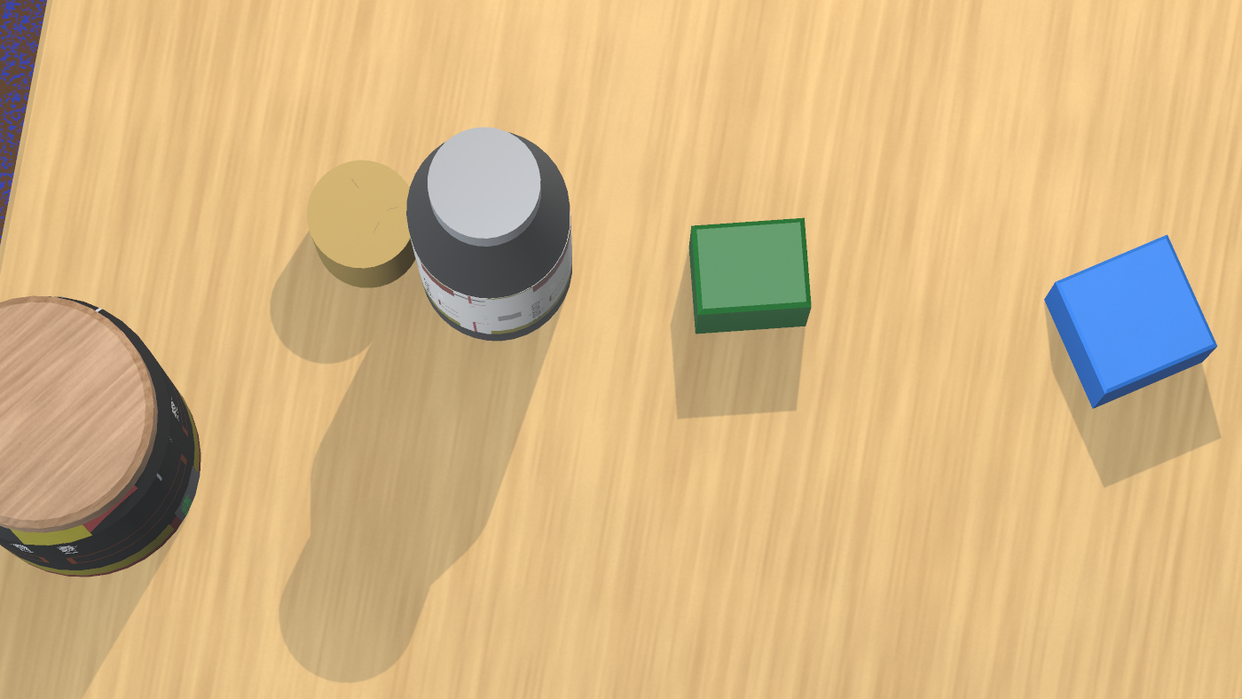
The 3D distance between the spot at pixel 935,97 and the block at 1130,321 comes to 0.3 ft.
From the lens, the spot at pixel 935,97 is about 4.4 ft away.
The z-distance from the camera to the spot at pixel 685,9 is 4.4 ft.
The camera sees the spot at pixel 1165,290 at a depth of 4.3 ft.
